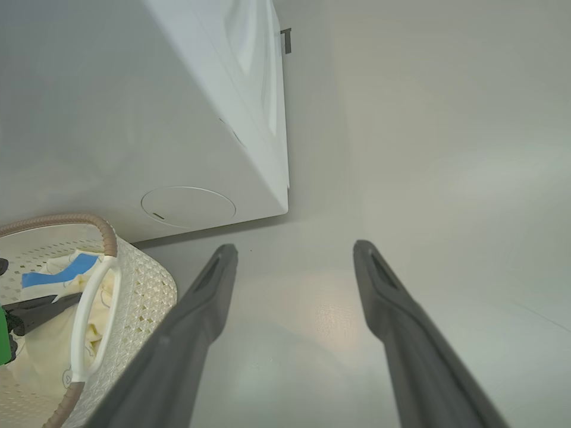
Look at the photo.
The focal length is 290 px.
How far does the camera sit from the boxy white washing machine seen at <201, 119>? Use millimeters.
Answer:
260
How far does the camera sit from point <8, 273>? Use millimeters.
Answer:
434
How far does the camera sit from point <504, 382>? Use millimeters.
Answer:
275
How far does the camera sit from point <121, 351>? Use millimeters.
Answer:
296
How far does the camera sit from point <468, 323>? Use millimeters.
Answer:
310
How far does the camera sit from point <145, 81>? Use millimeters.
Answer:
226
